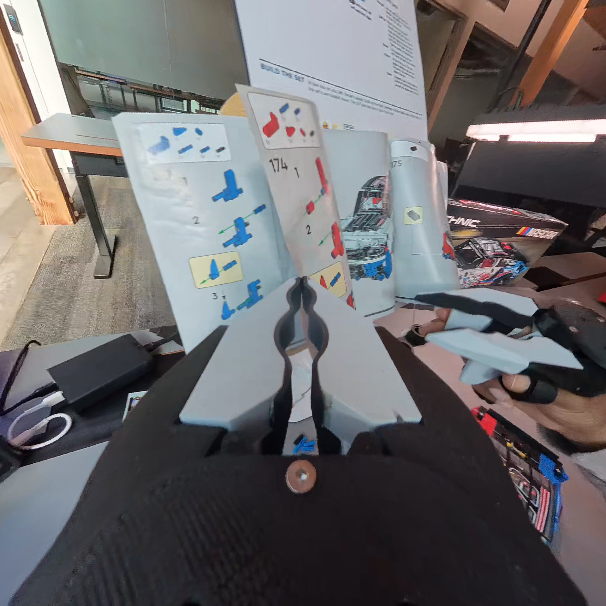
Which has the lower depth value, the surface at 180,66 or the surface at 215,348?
the surface at 215,348
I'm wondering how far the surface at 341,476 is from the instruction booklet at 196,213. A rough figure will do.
18 centimeters
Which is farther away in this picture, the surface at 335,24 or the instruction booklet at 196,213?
the surface at 335,24
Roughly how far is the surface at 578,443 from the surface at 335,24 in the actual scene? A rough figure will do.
45 centimeters
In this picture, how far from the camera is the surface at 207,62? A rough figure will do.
271 centimeters
